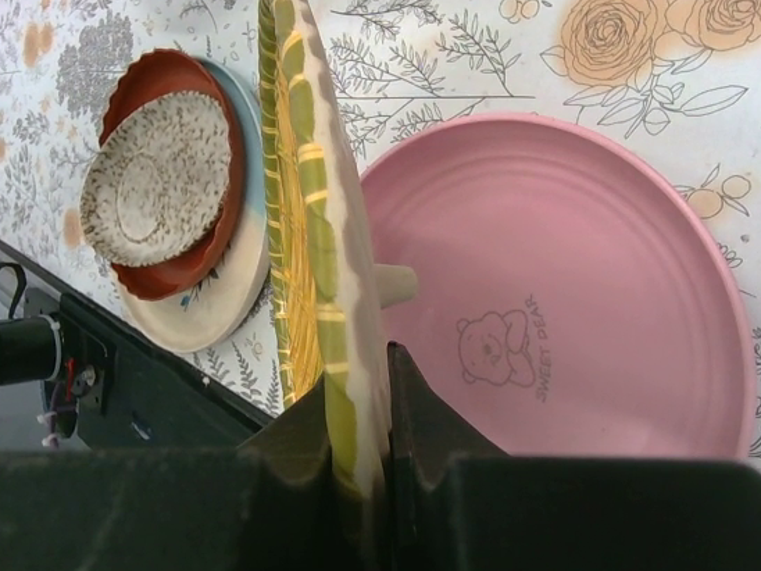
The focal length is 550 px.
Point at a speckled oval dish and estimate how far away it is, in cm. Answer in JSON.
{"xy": [154, 185], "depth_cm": 39.1}
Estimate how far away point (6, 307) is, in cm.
63.2
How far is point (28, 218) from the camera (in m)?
0.60
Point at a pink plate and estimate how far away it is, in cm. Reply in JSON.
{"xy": [575, 321], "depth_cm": 22.2}
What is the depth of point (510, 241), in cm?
24.0
